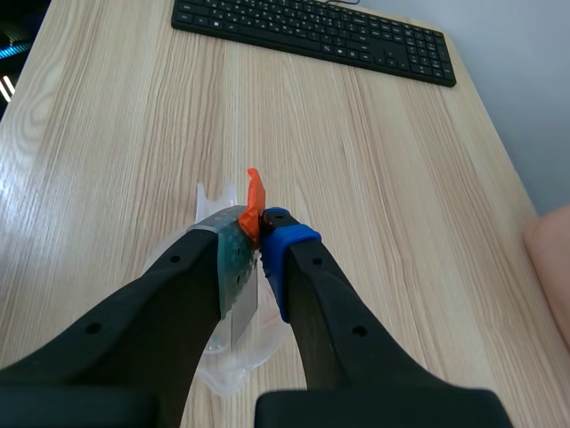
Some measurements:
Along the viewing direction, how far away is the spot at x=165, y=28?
43.3 centimetres
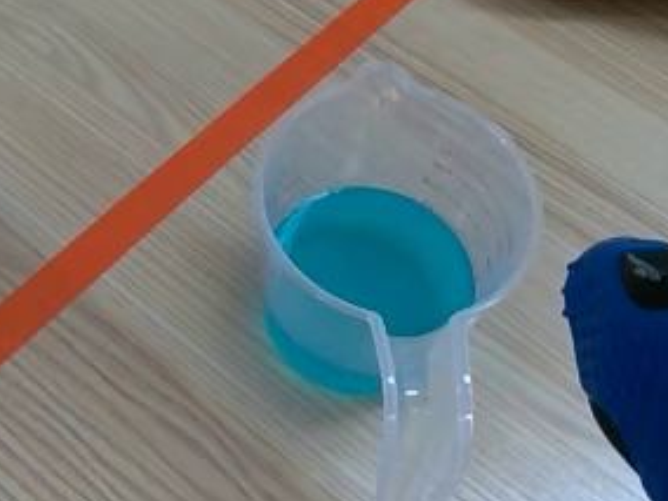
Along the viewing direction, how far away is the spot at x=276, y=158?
30.5 centimetres
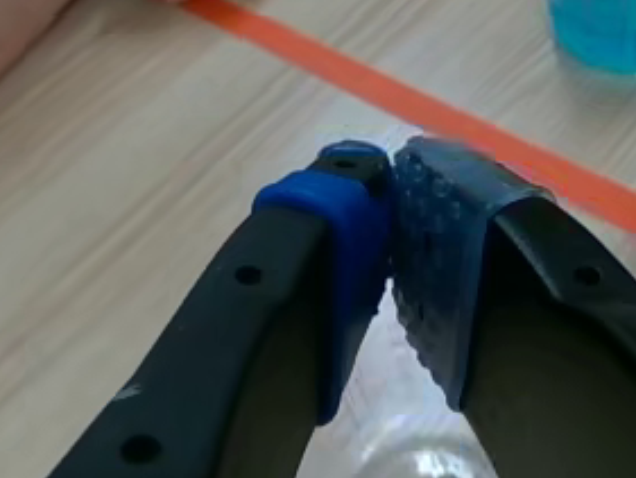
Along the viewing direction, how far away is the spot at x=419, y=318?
12.1 centimetres
